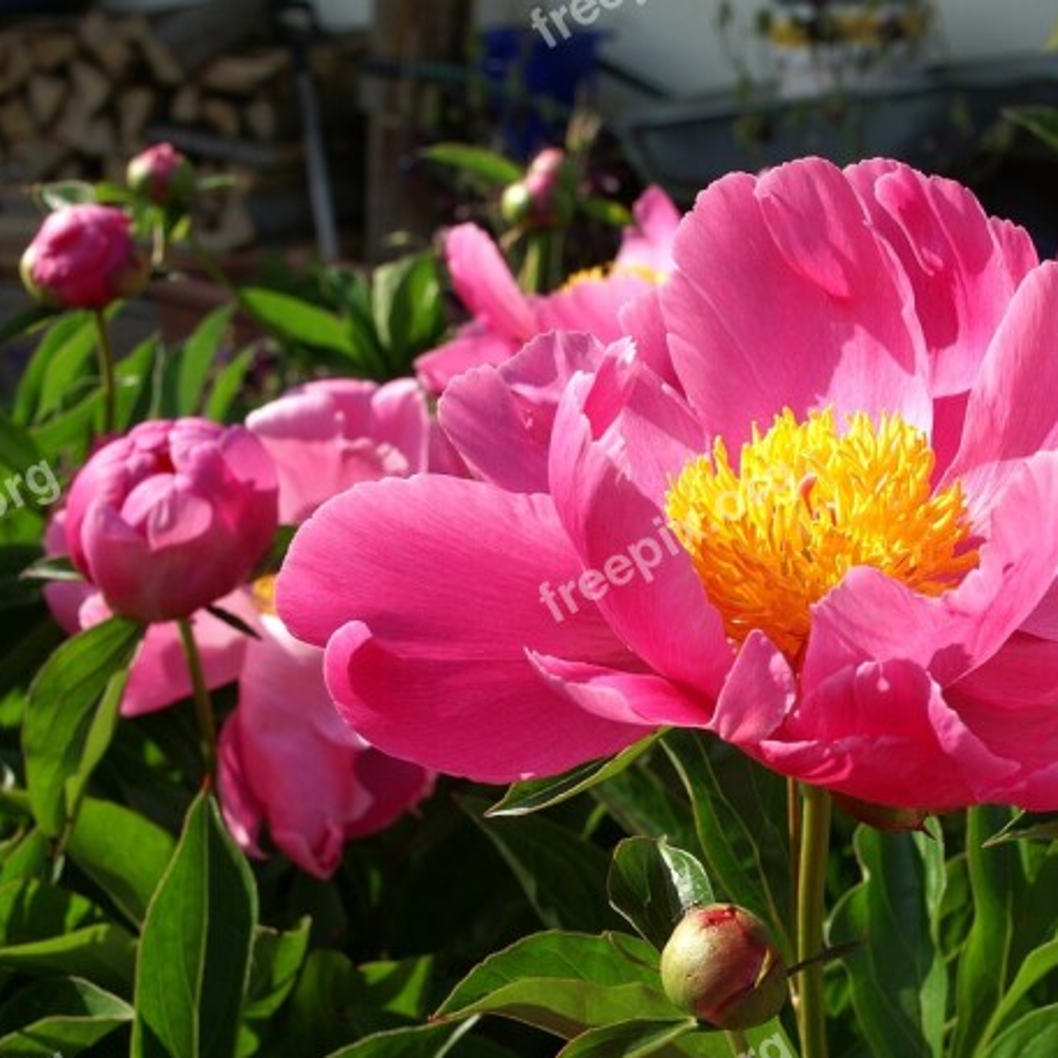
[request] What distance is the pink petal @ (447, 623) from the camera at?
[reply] 14.7 inches
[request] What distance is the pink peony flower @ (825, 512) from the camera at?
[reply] 15.6 inches
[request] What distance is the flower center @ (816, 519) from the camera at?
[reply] 15.6 inches
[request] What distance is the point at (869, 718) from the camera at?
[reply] 13.7 inches
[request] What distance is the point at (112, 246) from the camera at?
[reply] 23.9 inches
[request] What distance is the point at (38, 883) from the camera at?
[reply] 19.3 inches
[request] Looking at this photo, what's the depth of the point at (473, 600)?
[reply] 14.8 inches
